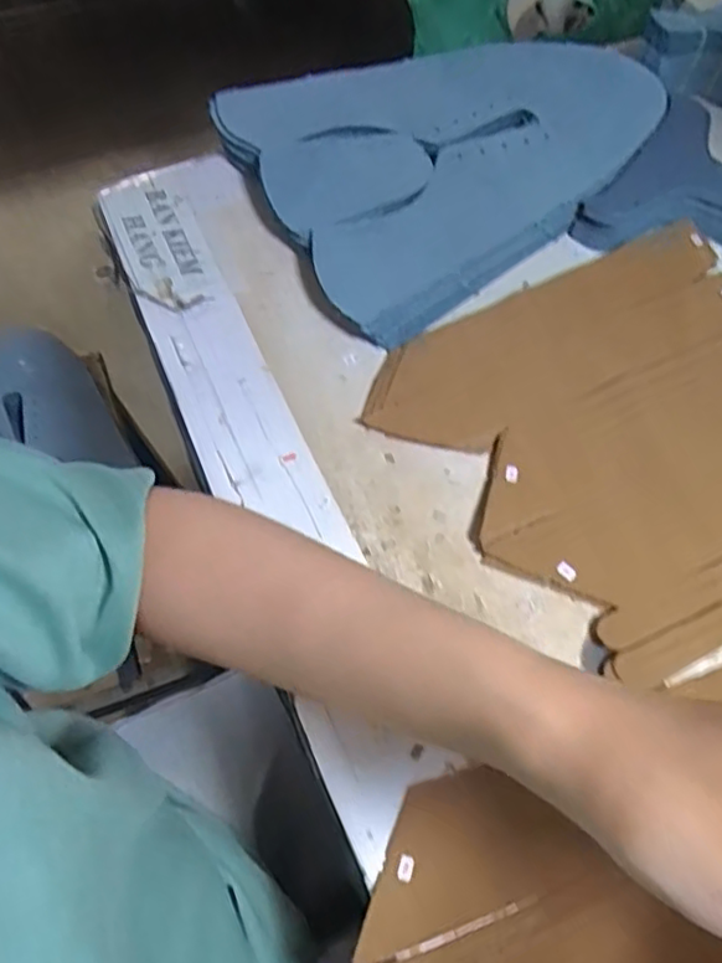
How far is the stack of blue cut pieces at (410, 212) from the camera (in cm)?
49.7
